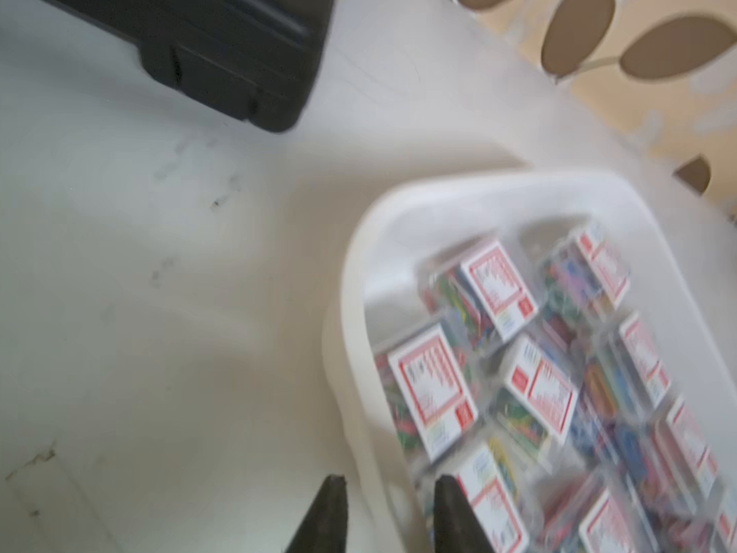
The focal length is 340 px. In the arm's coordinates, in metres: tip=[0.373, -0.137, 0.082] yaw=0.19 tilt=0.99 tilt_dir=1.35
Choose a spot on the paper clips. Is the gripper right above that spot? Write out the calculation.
Paper clips: pixel (433, 392)
Where the gripper would land: (392, 494)
Gap right in the image ≈ 0.032 m
Gap up in the image ≈ 0.032 m
Image right, in the arm's axes = (cos(yaw), sin(yaw)) = (cos(0.19), sin(0.19)) = (0.982, 0.189)
Image up, in the arm's axes = (-sin(yaw), cos(yaw)) = (-0.189, 0.982)
Move = gap right × image right + gap up × image up = 0.032 × (0.982, 0.189) + 0.032 × (-0.189, 0.982) = (0.025, 0.037) m
New position = tip + move = (0.373, -0.137) + (0.025, 0.037) = (0.398, -0.100) m
Length of the move = √(0.025² + 0.037²) = 0.045 m
Lined up (within 0.02 m)? 0.045 ≥ 0.02, so no
